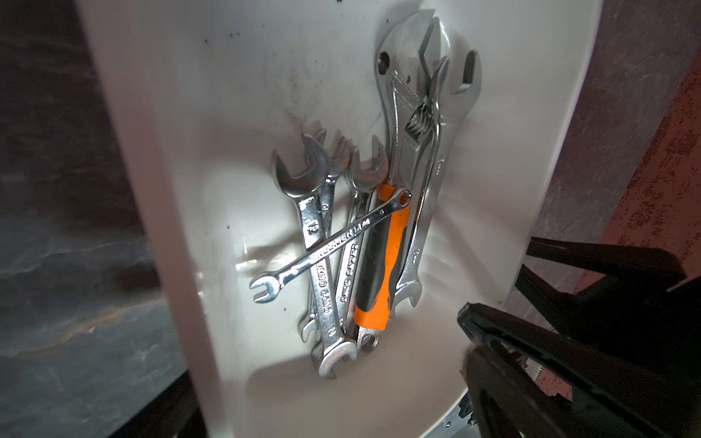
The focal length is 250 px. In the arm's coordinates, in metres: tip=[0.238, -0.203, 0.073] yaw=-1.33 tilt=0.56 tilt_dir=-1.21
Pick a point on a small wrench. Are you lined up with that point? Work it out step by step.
Small wrench: at (329, 246)
Going straight down, the gripper lands at: (297, 280)
Gap right in the picture ≈ 0.016 m
Gap up in the picture ≈ 0.020 m
Picture right, in the arm's axes = (cos(yaw), sin(yaw)) = (cos(-1.33), sin(-1.33)) = (0.238, -0.971)
Picture up, in the arm's axes = (-sin(yaw), cos(yaw)) = (0.971, 0.238)
Move = gap right * picture right + gap up * picture up = 0.016 * (0.238, -0.971) + 0.020 * (0.971, 0.238) = (0.023, -0.011) m
Target = tip + move = (0.238, -0.203) + (0.023, -0.011) = (0.261, -0.214) m
Distance to move = sqrt(0.023^2 + (-0.011)^2) = 0.025 m
Lined up (within 0.02 m)? 0.025 >= 0.02, so no
